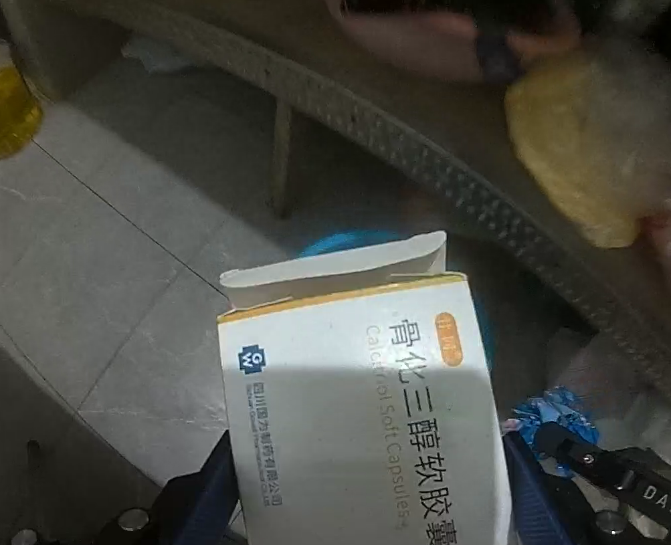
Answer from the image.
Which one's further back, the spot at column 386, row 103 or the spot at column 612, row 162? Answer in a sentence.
I think the spot at column 386, row 103.
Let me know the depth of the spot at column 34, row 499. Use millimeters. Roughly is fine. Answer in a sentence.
The camera is 445 millimetres from the spot at column 34, row 499.
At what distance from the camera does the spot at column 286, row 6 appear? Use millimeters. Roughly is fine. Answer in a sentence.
The camera is 360 millimetres from the spot at column 286, row 6.
